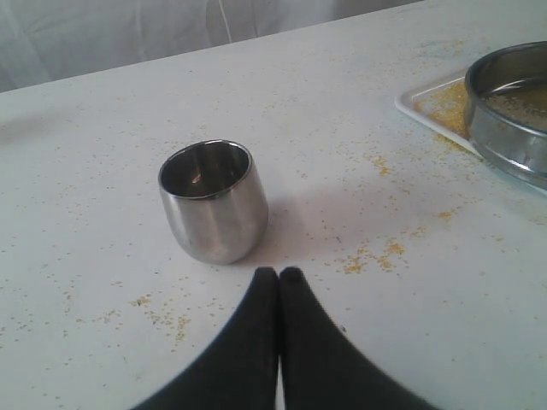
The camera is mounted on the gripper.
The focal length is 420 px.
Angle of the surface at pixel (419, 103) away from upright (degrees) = 89 deg
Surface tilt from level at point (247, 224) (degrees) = 89 deg
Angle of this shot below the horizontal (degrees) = 41 deg
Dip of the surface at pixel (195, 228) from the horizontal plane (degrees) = 87 deg
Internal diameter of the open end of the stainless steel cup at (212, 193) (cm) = 6.0 cm
